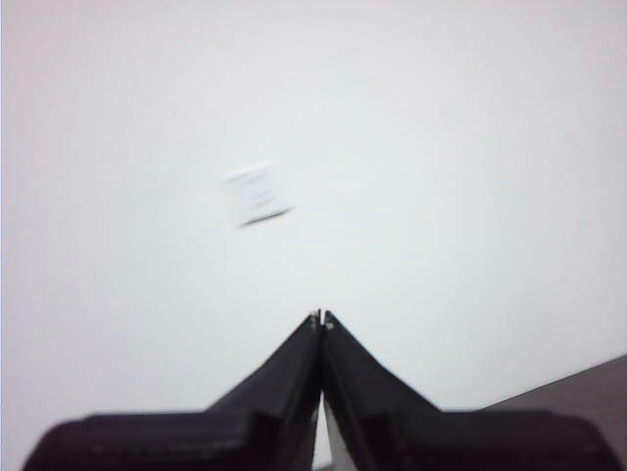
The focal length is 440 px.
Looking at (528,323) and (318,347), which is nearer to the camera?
(318,347)

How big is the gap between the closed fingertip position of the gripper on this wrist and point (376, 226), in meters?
0.714

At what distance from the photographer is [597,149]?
86.2cm

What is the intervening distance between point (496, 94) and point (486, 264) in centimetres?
32.3

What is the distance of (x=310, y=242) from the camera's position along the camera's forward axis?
821mm

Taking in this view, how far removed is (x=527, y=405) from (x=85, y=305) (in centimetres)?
81.9

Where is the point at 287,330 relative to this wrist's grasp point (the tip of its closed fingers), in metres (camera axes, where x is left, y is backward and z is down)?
(0.062, -0.693, 0.143)

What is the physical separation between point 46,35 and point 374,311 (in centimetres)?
79.0

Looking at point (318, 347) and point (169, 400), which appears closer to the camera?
point (318, 347)

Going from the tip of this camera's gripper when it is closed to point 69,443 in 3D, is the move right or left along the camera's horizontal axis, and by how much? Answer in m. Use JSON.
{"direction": "left", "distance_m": 0.031}

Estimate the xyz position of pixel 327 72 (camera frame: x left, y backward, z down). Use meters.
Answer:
(-0.013, -0.836, -0.307)

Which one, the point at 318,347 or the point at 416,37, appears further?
the point at 416,37

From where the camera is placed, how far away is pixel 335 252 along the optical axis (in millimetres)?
822

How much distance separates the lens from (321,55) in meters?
0.837

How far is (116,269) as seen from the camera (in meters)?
0.802

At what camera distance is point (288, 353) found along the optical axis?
0.102 m

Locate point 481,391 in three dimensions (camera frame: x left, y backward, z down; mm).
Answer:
(-302, -841, 291)

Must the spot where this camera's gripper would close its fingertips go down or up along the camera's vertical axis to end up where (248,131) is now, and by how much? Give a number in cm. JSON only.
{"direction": "up", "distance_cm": 22.2}

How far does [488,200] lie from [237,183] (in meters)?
0.471

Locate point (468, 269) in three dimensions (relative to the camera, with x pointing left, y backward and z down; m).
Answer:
(-0.279, -0.839, 0.063)

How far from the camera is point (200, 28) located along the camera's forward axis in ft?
2.723

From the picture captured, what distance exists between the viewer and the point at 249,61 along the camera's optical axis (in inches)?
32.67

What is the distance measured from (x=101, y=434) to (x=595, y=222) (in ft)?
3.209

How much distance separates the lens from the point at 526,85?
0.855m

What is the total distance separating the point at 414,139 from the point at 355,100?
5.29 inches
